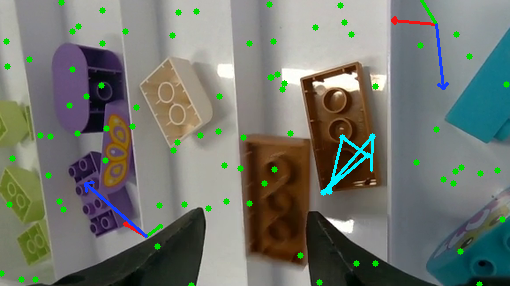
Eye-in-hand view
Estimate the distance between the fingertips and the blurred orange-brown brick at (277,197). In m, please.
0.032 m
